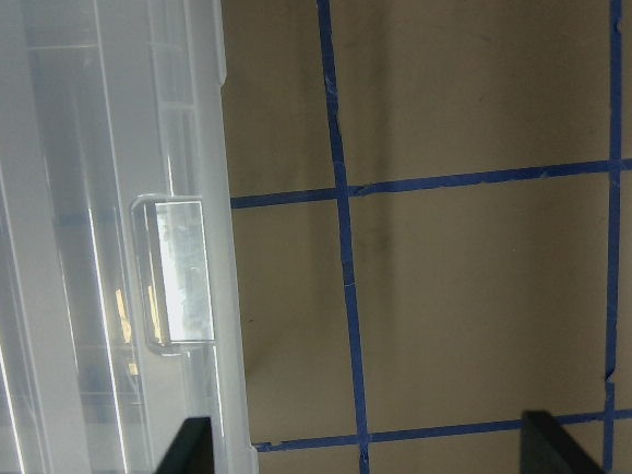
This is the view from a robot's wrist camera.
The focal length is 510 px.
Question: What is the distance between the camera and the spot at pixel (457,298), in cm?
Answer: Around 45.6 cm

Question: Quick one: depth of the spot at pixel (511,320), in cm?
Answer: Around 46.0 cm

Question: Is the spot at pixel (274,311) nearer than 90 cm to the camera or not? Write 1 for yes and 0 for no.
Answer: 1

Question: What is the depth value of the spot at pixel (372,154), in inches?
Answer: Around 17.0 in

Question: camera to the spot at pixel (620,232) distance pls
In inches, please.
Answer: Around 17.4 in

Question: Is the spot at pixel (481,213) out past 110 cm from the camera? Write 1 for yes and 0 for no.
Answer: 0

